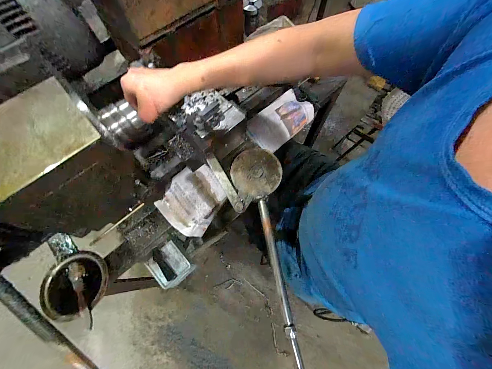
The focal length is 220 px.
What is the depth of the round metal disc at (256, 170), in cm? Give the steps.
Opposite edges: (256, 146), (256, 200)
Physical size across the view: about 10.4 cm
Size in pixels = 200 - 146 = 54 px
Depth = focal length * physical size / size in pixels = 220 * 10.4 / 54 = 42.4 cm
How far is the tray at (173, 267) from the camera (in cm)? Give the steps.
Opposite edges: (154, 249), (182, 281)
Physical size across the view: about 11.2 cm
Size in pixels = sqrt((182 - 154)^2 + (281 - 249)^2) = 43 px
Depth = focal length * physical size / size in pixels = 220 * 11.2 / 43 = 57.3 cm
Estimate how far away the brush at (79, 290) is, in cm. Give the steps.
Opposite edges: (76, 262), (87, 329)
Physical size across the view: about 14.4 cm
Size in pixels = sqrt((87 - 76)^2 + (329 - 262)^2) = 68 px
Depth = focal length * physical size / size in pixels = 220 * 14.4 / 68 = 46.6 cm
